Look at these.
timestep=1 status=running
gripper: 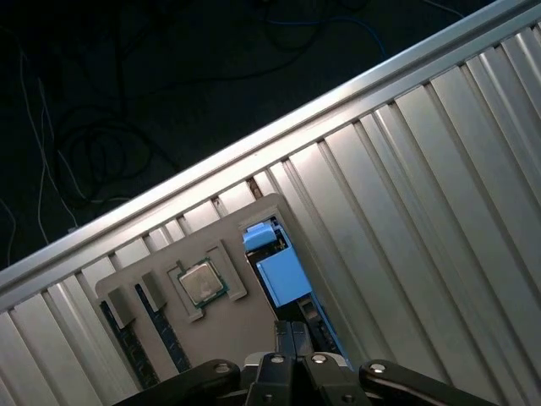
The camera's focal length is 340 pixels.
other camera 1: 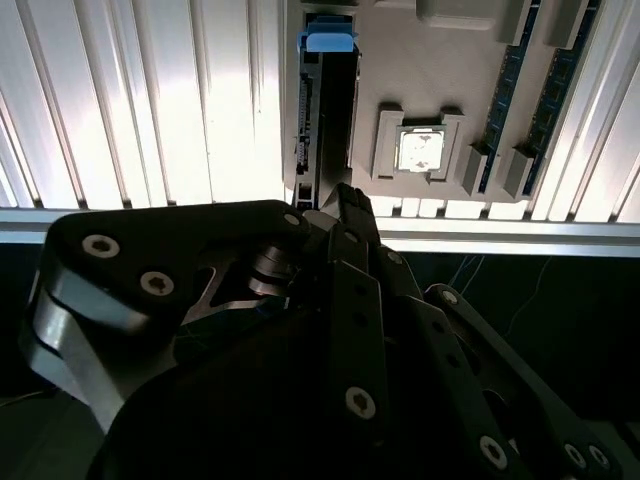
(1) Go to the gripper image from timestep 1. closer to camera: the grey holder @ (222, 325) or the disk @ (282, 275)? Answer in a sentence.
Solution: The disk is nearer.
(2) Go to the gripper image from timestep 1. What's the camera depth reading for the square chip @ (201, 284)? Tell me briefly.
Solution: Close to 316 mm.
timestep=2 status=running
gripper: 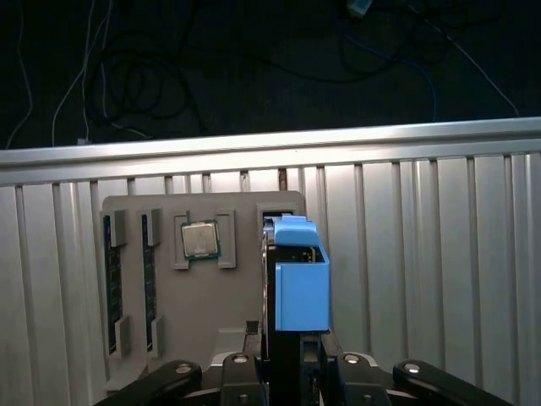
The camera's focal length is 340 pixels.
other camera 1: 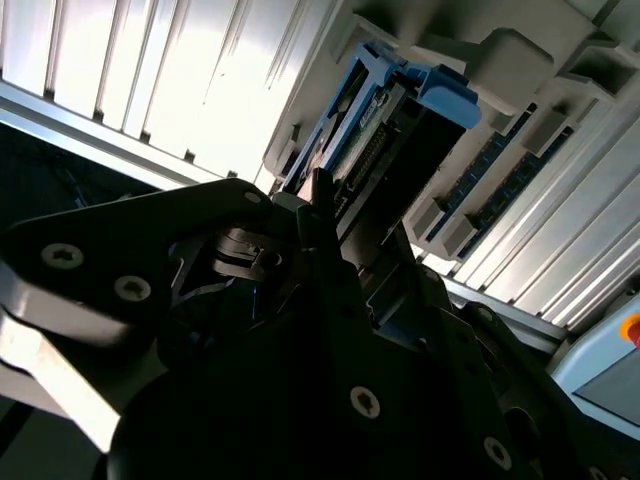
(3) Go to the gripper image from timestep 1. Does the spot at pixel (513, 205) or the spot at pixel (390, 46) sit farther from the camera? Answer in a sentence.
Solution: The spot at pixel (390, 46) is more distant.
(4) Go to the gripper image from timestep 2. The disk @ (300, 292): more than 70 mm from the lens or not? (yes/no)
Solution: Yes
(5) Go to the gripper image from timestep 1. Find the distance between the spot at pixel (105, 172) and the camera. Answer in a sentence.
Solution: I'd estimate 1161 mm.
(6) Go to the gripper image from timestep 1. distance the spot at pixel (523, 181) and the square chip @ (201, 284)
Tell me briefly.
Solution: Estimated: 334 mm.
